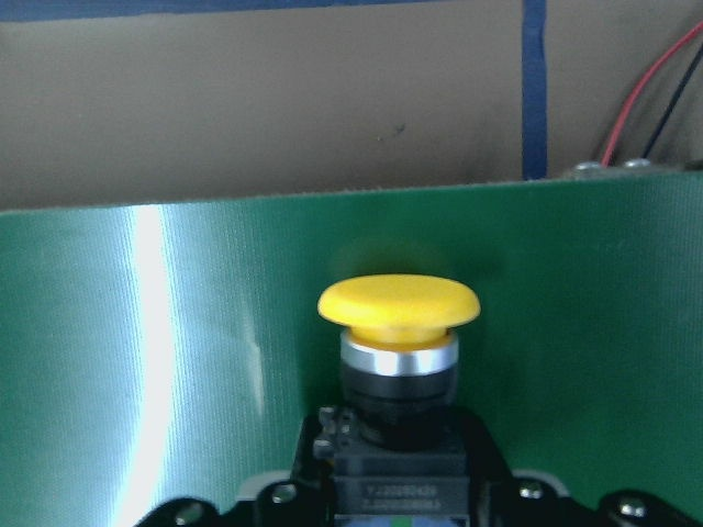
Depth order question: does the surface at (x=519, y=415) come after the surface at (x=108, y=64) going away from the camera? no
Please tell me the depth of the surface at (x=192, y=85) as seen from the camera. Measure in centimetres. Number only. 21.6
The surface at (x=108, y=64) and the surface at (x=434, y=60): distance (centimetres)? Number only. 13.8
What's the depth to the surface at (x=166, y=355) (centimetres)? Number only. 15.1
